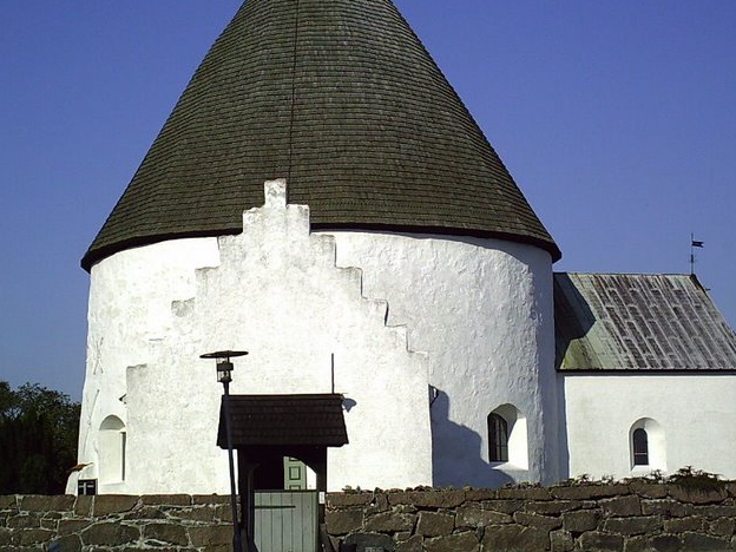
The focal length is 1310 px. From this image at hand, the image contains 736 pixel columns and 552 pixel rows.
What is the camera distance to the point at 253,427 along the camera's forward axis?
70.1 ft

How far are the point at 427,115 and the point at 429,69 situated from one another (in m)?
1.96

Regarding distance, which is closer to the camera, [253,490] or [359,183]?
[253,490]

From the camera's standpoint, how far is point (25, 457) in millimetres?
36311

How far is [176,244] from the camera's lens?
82.4 feet

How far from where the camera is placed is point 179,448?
22765 mm

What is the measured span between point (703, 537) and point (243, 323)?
8.59 metres

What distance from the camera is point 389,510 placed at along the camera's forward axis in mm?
17685

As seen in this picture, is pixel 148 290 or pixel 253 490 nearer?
pixel 253 490

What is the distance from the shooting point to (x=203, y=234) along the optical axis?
2480cm

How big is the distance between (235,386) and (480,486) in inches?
195

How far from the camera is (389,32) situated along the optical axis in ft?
93.0

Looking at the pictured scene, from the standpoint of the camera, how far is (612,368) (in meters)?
28.4

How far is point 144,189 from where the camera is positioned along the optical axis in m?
26.6

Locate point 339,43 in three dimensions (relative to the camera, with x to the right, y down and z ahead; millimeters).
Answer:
(-600, -4870, 27233)

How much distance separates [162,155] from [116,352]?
14.0 feet

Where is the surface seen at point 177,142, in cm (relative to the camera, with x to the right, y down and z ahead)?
(-395, -277, 2693)

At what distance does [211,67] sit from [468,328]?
8.27 meters

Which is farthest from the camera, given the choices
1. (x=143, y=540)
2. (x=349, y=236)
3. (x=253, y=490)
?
(x=349, y=236)

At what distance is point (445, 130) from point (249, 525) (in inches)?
441

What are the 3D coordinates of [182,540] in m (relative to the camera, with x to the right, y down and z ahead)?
(-2.37, 3.37, 16.76)

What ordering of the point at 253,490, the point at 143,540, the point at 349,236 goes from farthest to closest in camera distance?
the point at 349,236 > the point at 253,490 > the point at 143,540

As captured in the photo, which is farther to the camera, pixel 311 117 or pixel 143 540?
pixel 311 117
